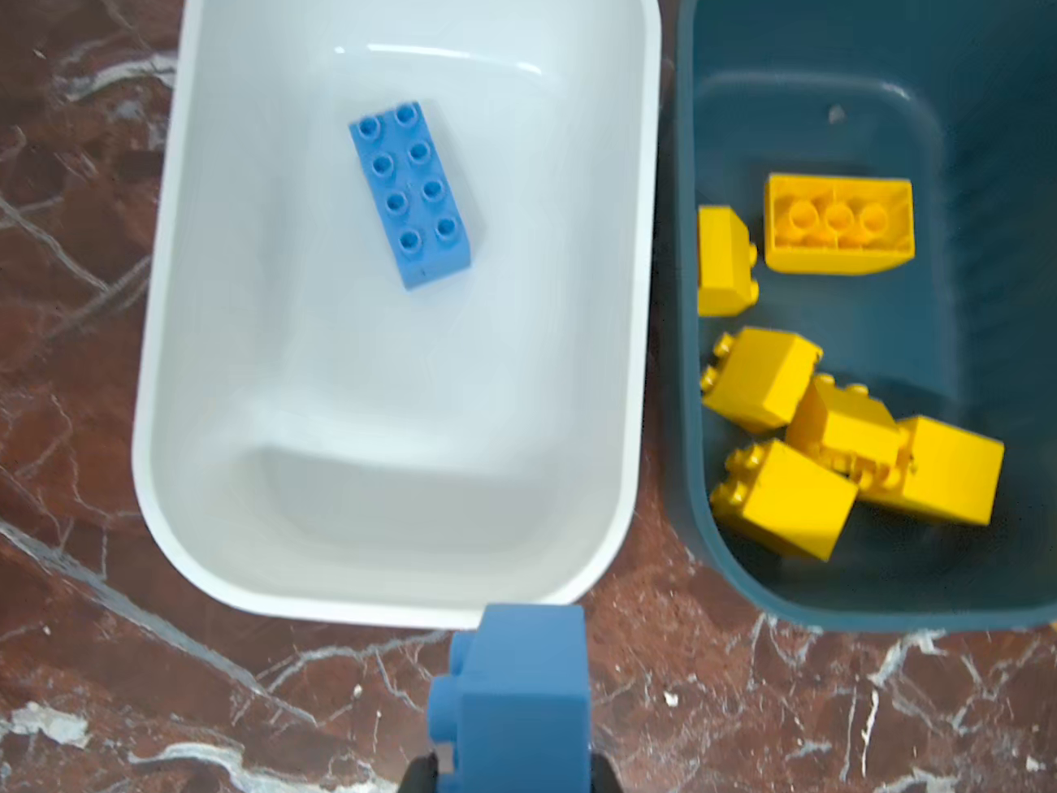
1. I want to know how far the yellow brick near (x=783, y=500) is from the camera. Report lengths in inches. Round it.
I'd estimate 9 in.
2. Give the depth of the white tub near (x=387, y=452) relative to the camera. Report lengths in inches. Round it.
The camera is 9 in from the white tub near (x=387, y=452).
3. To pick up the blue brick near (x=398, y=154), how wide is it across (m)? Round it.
Around 0.03 m across.
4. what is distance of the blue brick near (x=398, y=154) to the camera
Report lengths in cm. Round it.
Roughly 23 cm from the viewpoint.
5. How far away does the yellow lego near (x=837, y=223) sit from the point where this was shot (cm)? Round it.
I'd say 24 cm.
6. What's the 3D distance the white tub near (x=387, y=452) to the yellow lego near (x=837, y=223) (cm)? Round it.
About 22 cm, straight-line.
